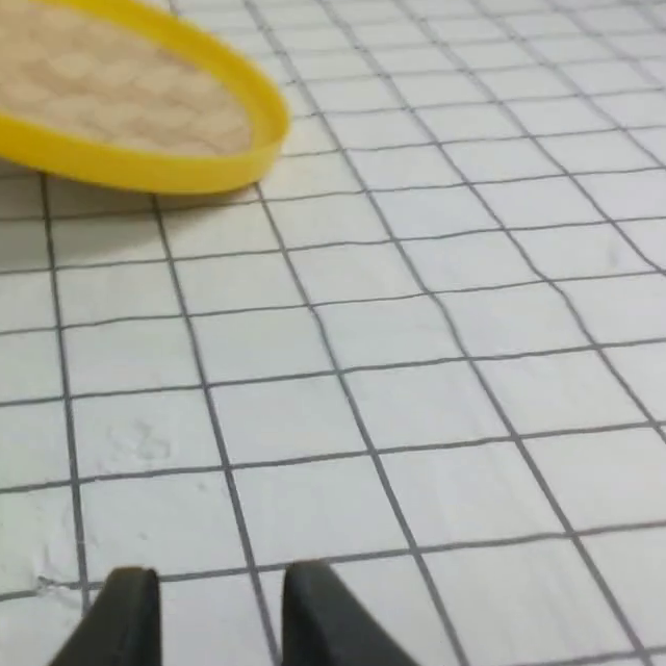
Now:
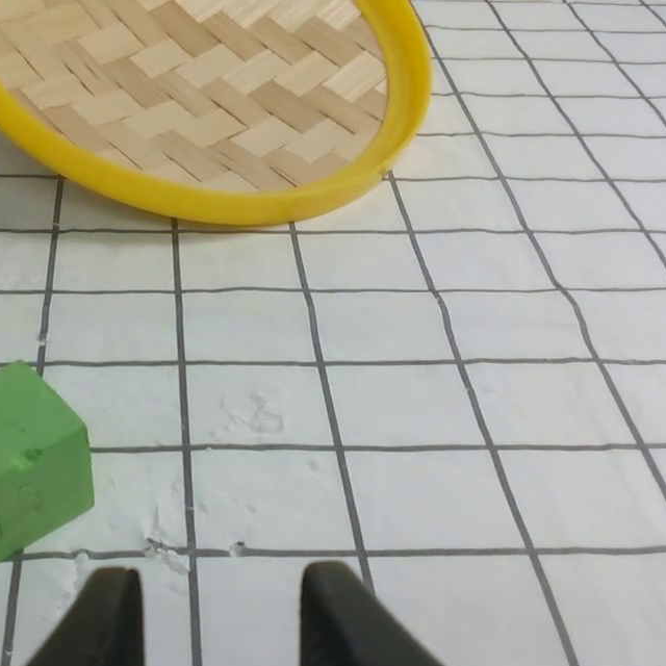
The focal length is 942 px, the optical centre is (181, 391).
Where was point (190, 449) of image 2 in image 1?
[79, 482]
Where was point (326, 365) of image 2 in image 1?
[210, 387]
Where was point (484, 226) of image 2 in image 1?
[353, 238]
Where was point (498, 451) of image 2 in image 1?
[380, 455]
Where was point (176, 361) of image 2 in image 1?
[61, 397]
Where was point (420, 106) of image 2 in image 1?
[285, 128]
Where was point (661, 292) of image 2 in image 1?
[524, 287]
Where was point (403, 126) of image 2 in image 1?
[270, 149]
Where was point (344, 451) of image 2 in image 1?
[232, 469]
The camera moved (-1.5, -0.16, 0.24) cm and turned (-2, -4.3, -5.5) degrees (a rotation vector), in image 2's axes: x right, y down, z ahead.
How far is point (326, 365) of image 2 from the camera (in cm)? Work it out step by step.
Same point in image 1: (210, 387)
Lens distortion: small
Without the rotation = (210, 387) rotated by (2, 4.3, 5.5) degrees = (283, 360)
Parallax in x = 283 − 326 = -43 px
Pixels from centre = 283 − 181 = 102 px
Depth = (focal length × move right − pixels from centre × move ahead) / parallax = (942 × (-1.5) − 102 × 0.24) / (-43) = (-1413 − 24.48) / (-43) = -1437.48 / (-43) = 33.4 cm
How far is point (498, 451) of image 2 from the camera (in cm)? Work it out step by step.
Same point in image 1: (380, 455)
Lens distortion: small
Without the rotation = (380, 455) rotated by (2, 4.3, 5.5) degrees = (449, 445)
Parallax in x = 449 − 498 = -49 px
Pixels from centre = 449 − 181 = 268 px
Depth = (focal length × move right − pixels from centre × move ahead) / parallax = (942 × (-1.5) − 268 × 0.24) / (-49) = (-1413 − 64.32) / (-49) = -1477.32 / (-49) = 30.1 cm
